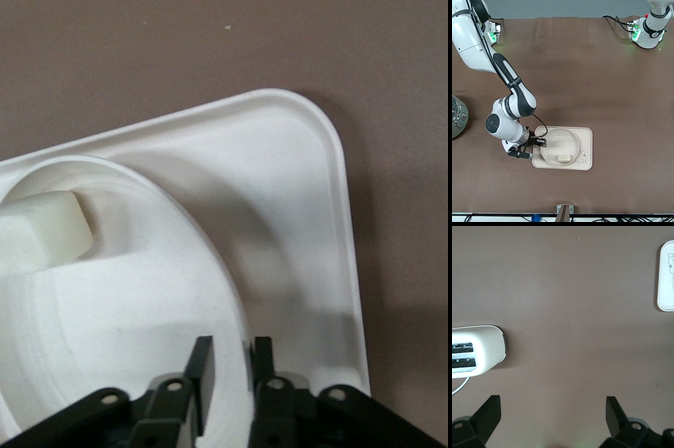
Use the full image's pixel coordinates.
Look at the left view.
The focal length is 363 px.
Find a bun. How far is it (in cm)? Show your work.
Pixel: (30, 233)
Endpoints: (16, 199), (38, 270)
Apparent span = √((38 - 16)² + (270 - 199)²) = 74 px
True span ≈ 3.9 cm
Depth = focal length · true span / apparent span = 363 · 3.9 / 74 = 19.1 cm
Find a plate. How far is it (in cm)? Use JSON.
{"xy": [96, 328], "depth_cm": 22.5}
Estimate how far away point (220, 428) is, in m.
0.191
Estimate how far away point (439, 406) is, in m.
0.149
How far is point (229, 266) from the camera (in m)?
0.174
